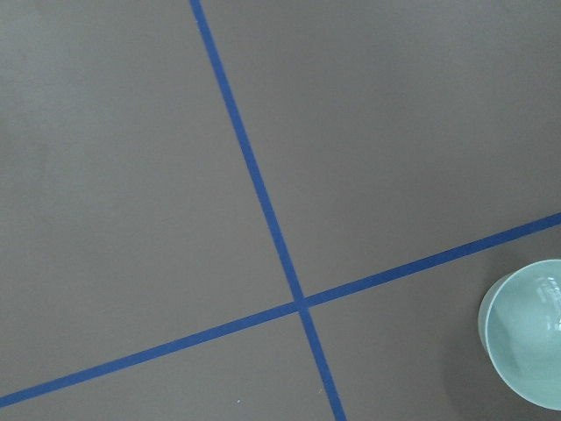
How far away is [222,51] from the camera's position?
0.40 meters

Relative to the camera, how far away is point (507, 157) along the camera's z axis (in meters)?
0.38

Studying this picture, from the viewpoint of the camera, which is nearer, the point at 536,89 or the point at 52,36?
the point at 536,89

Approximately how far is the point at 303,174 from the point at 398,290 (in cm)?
14.0

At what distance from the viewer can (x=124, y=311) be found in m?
0.39

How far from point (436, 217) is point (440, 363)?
0.14m

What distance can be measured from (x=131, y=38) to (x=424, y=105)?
29.5 centimetres

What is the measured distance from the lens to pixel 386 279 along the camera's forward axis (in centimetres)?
38.1

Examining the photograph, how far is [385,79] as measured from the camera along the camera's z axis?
388 millimetres

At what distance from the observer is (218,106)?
0.40 meters

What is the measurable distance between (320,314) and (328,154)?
0.497 ft

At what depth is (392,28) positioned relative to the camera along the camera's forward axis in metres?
0.39

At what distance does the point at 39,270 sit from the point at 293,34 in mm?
340

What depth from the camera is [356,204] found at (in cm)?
38.5

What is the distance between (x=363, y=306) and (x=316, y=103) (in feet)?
0.65

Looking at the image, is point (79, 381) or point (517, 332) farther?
point (79, 381)

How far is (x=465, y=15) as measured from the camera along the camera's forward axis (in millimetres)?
386

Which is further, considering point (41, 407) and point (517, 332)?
point (41, 407)

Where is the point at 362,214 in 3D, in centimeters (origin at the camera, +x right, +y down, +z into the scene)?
(7.7, 0.2, 38.4)

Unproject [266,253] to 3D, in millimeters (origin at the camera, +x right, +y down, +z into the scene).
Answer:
(-14, 39, 388)

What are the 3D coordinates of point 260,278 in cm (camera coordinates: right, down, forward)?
(-1.9, 6.3, 38.8)
